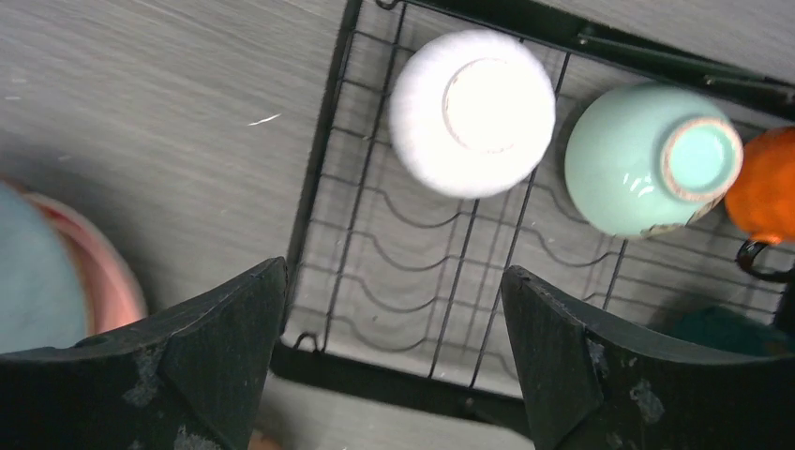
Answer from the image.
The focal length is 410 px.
If every pixel's y were replaced by height minus y, which side would the orange mug land on, left or right? right
After flipping this image so left swaps with right, is the orange mug on the left or right? left
